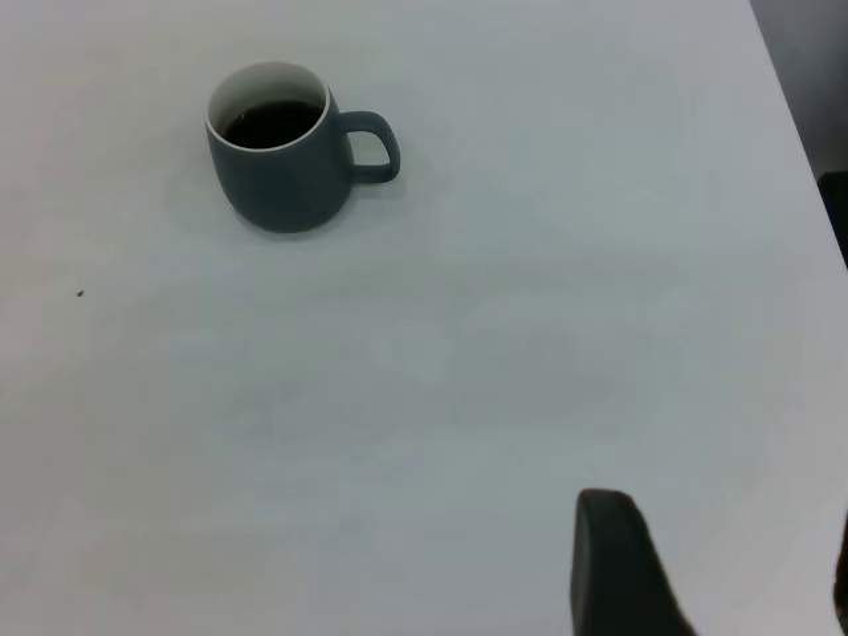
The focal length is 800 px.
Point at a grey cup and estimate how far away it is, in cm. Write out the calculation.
Pixel: (293, 186)
Endpoints: (247, 67), (339, 209)
Apparent span = √((339 − 247)² + (209 − 67)²) = 169 px
Real span ≈ 11.6 cm
Depth = focal length × real span / apparent span = 800 × 11.6 / 169 = 54.9 cm
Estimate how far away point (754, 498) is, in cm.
47.1
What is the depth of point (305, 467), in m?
0.491
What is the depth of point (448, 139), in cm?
61.6
